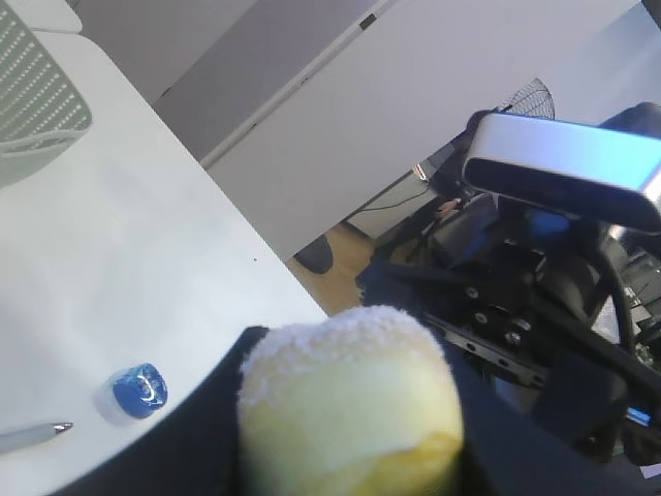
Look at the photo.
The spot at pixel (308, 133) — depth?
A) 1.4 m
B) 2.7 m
A
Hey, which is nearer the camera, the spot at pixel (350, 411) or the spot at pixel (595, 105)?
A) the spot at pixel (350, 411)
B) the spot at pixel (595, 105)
A
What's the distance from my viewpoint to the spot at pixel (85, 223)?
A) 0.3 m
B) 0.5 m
B
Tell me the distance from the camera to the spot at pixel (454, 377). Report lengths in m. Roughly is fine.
0.1 m.
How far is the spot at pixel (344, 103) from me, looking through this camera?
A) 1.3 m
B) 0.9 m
A
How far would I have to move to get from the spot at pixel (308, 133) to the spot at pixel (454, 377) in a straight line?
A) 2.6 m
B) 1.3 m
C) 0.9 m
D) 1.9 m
B
